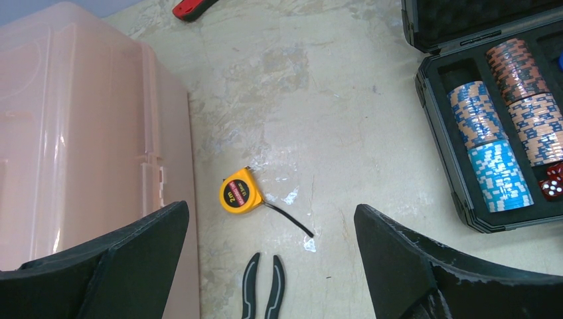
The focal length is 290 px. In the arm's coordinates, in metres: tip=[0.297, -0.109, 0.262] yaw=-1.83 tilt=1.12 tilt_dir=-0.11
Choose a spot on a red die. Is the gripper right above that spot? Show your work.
Red die: pixel (550, 184)
Spot straight below the gripper: (332, 225)
Gap right in the image ≈ 0.225 m
Gap up in the image ≈ 0.037 m
Image right, in the arm's axes = (cos(yaw), sin(yaw)) = (cos(-1.83), sin(-1.83)) = (-0.256, -0.967)
Image up, in the arm's axes = (-sin(yaw), cos(yaw)) = (0.967, -0.256)
Move = gap right × image right + gap up × image up = 0.225 × (-0.256, -0.967) + 0.037 × (0.967, -0.256) = (-0.022, -0.227) m
Target = tip + move = (0.297, -0.109) + (-0.022, -0.227) = (0.275, -0.336) m
Length of the move = √((-0.022)² + (-0.227)²) = 0.228 m
Lined up (within 0.02 m)? 0.228 ≥ 0.02, so no
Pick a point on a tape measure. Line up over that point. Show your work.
Tape measure: pixel (241, 199)
Spot straight below the gripper: (332, 225)
Gap right in the image ≈ -0.123 m
Gap up in the image ≈ 0.035 m
Image right, in the arm's axes = (cos(yaw), sin(yaw)) = (cos(-1.83), sin(-1.83)) = (-0.256, -0.967)
Image up, in the arm's axes = (-sin(yaw), cos(yaw)) = (0.967, -0.256)
Move = gap right × image right + gap up × image up = -0.123 × (-0.256, -0.967) + 0.035 × (0.967, -0.256) = (0.065, 0.110) m
Target = tip + move = (0.297, -0.109) + (0.065, 0.110) = (0.362, 0.001) m
Length of the move = √(0.065² + 0.110²) = 0.128 m
Already lined up (within 0.02 m)? 0.128 ≥ 0.02, so no
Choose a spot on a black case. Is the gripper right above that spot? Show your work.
Black case: pixel (454, 28)
Spot straight below the gripper: (332, 225)
Gap right in the image ≈ 0.160 m
Gap up in the image ≈ 0.224 m
Image right, in the arm's axes = (cos(yaw), sin(yaw)) = (cos(-1.83), sin(-1.83)) = (-0.256, -0.967)
Image up, in the arm's axes = (-sin(yaw), cos(yaw)) = (0.967, -0.256)
Move = gap right × image right + gap up × image up = 0.160 × (-0.256, -0.967) + 0.224 × (0.967, -0.256) = (0.176, -0.212) m
Target = tip + move = (0.297, -0.109) + (0.176, -0.212) = (0.473, -0.321) m
Length of the move = √(0.176² + (-0.212)²) = 0.276 m
Lined up (within 0.02 m)? 0.276 ≥ 0.02, so no
